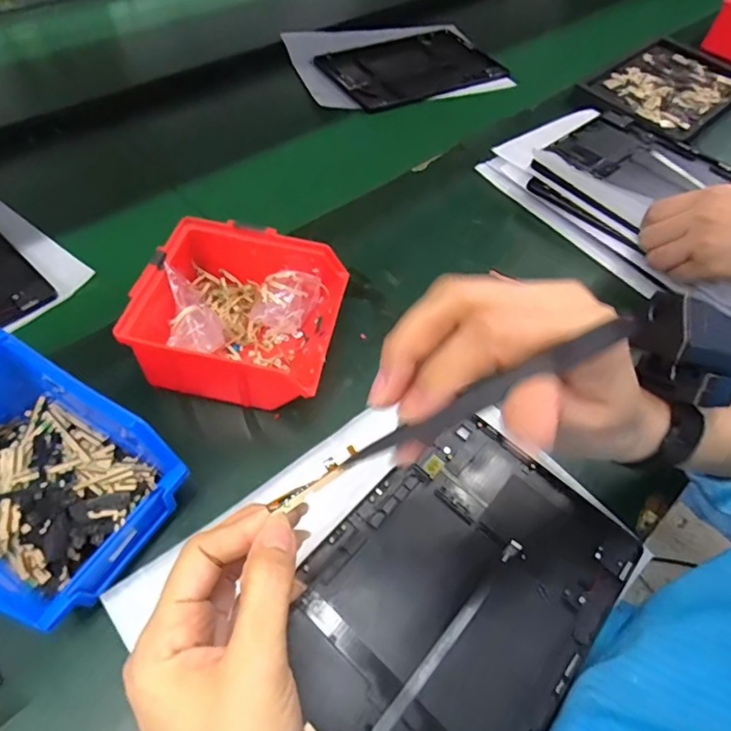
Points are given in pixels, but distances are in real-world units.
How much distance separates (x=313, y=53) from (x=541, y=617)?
72.7 cm

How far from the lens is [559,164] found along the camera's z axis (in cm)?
49.4

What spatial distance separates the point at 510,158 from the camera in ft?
1.776

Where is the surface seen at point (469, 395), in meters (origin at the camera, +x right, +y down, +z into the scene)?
(0.036, 0.010, 0.172)

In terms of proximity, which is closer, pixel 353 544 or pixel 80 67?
pixel 353 544

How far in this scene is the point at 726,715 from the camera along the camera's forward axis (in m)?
0.192

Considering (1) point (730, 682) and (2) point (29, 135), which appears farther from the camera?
(2) point (29, 135)

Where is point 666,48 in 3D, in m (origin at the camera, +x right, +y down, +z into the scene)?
(0.439, -0.463, 0.726)

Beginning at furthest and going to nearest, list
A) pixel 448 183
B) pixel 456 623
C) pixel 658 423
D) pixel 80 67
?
pixel 80 67 > pixel 448 183 > pixel 456 623 > pixel 658 423

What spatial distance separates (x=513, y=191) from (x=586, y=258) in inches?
4.27

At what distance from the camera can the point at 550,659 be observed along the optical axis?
289mm

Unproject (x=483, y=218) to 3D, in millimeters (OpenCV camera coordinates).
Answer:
(121, -150, 510)

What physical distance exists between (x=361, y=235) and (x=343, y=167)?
175 mm

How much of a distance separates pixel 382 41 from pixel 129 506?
0.717 m

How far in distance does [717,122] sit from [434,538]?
67.1 cm

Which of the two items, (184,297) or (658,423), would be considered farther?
(184,297)

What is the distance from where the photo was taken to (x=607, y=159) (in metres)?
0.533

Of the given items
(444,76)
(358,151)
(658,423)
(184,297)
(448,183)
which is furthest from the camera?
(444,76)

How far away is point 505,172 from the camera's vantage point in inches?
21.31

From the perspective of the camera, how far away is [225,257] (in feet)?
1.318

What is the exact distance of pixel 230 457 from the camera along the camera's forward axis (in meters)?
0.353

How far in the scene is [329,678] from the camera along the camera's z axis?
0.904ft

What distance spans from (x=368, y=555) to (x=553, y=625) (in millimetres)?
118
